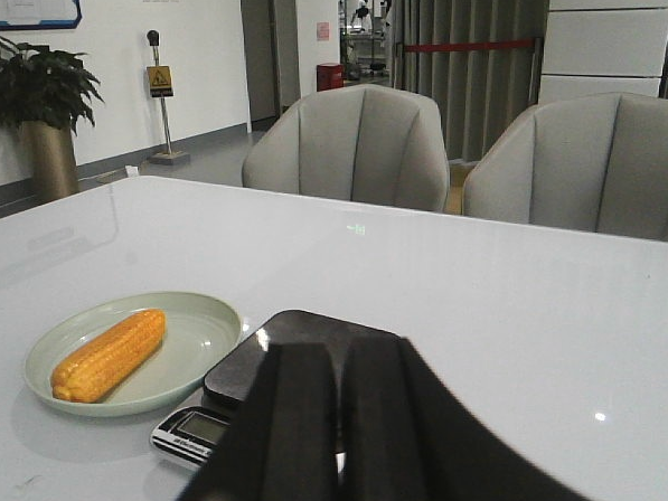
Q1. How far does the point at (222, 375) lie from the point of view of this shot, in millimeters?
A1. 461 millimeters.

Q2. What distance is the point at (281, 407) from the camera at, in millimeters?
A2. 88 millimeters.

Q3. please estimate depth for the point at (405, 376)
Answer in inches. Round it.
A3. 4 inches.

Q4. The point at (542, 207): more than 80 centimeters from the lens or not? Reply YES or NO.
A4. YES.

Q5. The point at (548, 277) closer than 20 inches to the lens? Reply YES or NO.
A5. NO.

